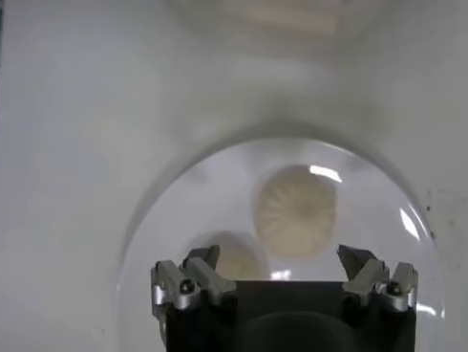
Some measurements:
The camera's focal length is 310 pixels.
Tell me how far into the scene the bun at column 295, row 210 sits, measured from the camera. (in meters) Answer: 0.299 m from the camera.
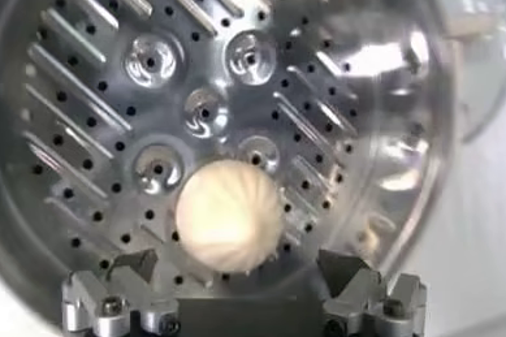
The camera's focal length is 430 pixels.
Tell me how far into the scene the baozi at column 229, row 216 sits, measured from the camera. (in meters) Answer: 0.269 m from the camera.
